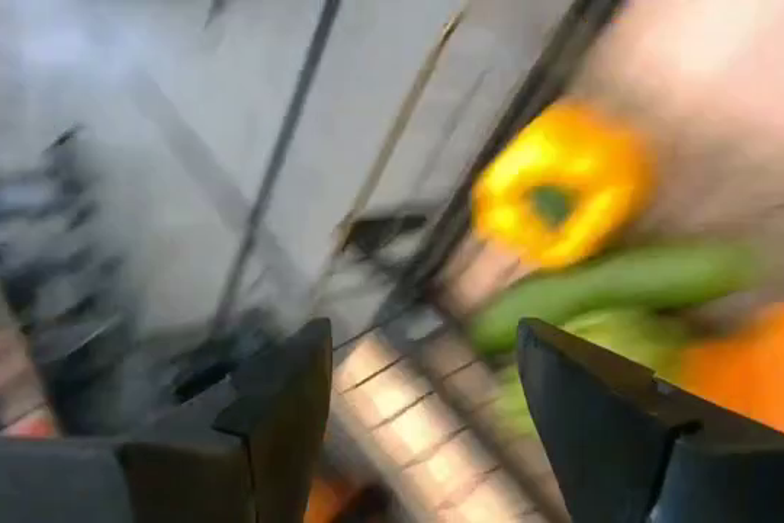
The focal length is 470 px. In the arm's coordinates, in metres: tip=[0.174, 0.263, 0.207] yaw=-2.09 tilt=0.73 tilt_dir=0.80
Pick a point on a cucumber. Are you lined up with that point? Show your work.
Cucumber: at (611, 284)
Where the gripper would land if lowered straight down: (623, 258)
Error right in the image ≈ -0.003 m
Error up in the image ≈ -0.013 m
Image right, in the arm's axes = (cos(yaw), sin(yaw)) = (cos(-2.09), sin(-2.09)) = (-0.496, -0.868)
Image up, in the arm's axes = (-sin(yaw), cos(yaw)) = (0.868, -0.496)
Move = error right · image right + error up · image up = -0.003 · (-0.496, -0.868) + (-0.013) · (0.868, -0.496) = (-0.010, 0.009) m
Target = tip + move = (0.174, 0.263) + (-0.010, 0.009) = (0.164, 0.272) m
Length of the move = √((-0.010)² + 0.009²) = 0.013 m
Lined up (within 0.02 m)? 0.013 < 0.02, so yes
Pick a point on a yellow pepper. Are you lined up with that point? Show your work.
Yellow pepper: at (561, 180)
Where the gripper would land if lowered straight down: (623, 258)
Error right in the image ≈ -0.024 m
Error up in the image ≈ 0.038 m
Image right, in the arm's axes = (cos(yaw), sin(yaw)) = (cos(-2.09), sin(-2.09)) = (-0.496, -0.868)
Image up, in the arm's axes = (-sin(yaw), cos(yaw)) = (0.868, -0.496)
Move = error right · image right + error up · image up = -0.024 · (-0.496, -0.868) + 0.038 · (0.868, -0.496) = (0.045, 0.002) m
Target = tip + move = (0.174, 0.263) + (0.045, 0.002) = (0.219, 0.265) m
Length of the move = √(0.045² + 0.002²) = 0.045 m
Lined up (within 0.02 m)? 0.045 ≥ 0.02, so no
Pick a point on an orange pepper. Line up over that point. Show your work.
Orange pepper: at (771, 369)
Where the gripper would land if lowered straight down: (623, 258)
Error right in the image ≈ 0.064 m
Error up in the image ≈ -0.041 m
Image right, in the arm's axes = (cos(yaw), sin(yaw)) = (cos(-2.09), sin(-2.09)) = (-0.496, -0.868)
Image up, in the arm's axes = (-sin(yaw), cos(yaw)) = (0.868, -0.496)
Move = error right · image right + error up · image up = 0.064 · (-0.496, -0.868) + (-0.041) · (0.868, -0.496) = (-0.067, -0.035) m
Target = tip + move = (0.174, 0.263) + (-0.067, -0.035) = (0.107, 0.228) m
Length of the move = √((-0.067)² + (-0.035)²) = 0.076 m
Lined up before moving (within 0.02 m)? 0.076 ≥ 0.02, so no
